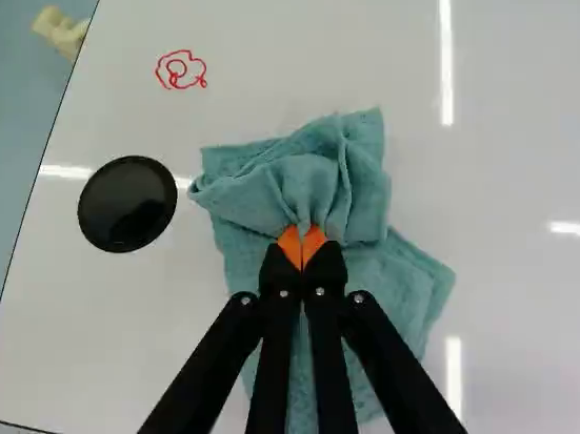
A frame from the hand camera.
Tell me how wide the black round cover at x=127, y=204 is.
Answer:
9.1 centimetres
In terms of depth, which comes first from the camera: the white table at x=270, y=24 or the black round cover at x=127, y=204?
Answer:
the black round cover
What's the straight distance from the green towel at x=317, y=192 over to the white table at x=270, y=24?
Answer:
21.8 centimetres
